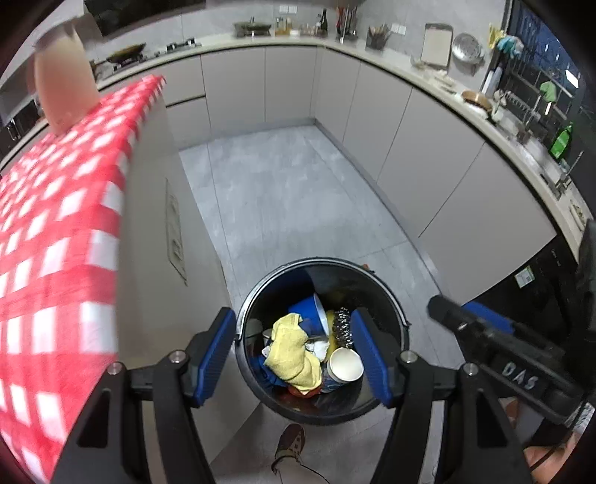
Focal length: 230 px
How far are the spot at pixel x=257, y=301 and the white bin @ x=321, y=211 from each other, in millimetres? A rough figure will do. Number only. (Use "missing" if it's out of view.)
missing
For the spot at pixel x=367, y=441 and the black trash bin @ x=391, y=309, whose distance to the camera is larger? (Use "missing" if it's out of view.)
spot at pixel x=367, y=441
